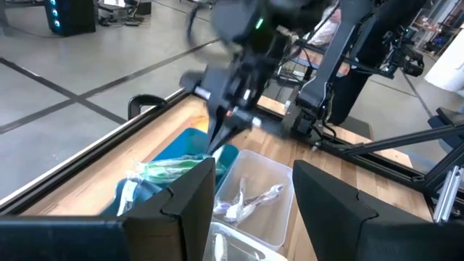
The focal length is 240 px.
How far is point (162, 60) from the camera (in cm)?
299.7
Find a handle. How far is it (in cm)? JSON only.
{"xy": [142, 100], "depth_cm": 61.2}
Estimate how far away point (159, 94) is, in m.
2.340
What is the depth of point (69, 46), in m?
2.712
